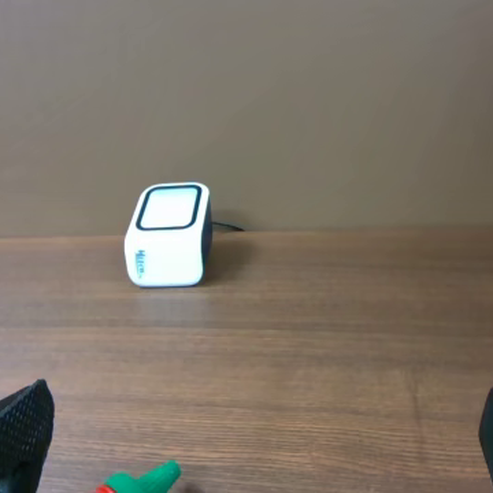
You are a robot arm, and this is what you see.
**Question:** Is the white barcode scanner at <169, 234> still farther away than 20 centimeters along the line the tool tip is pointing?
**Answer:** yes

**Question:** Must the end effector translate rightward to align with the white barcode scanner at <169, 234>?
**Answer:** no

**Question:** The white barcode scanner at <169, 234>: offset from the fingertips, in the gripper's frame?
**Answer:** 11.3 centimeters left, 12.6 centimeters down, 38.6 centimeters forward

